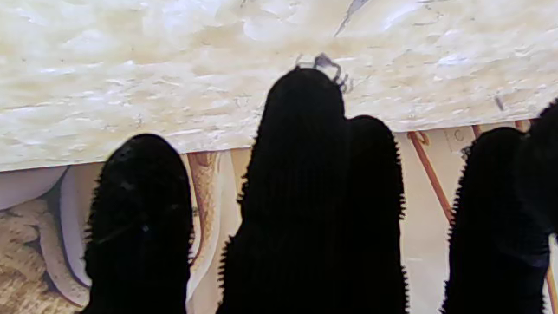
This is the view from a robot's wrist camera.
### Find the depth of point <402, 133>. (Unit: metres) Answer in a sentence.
In this image, the depth of point <402, 133> is roughly 0.538 m.

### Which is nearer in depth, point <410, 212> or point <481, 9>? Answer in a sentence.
Of point <410, 212> and point <481, 9>, the shallower in depth is point <481, 9>.

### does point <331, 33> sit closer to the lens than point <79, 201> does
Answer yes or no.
yes

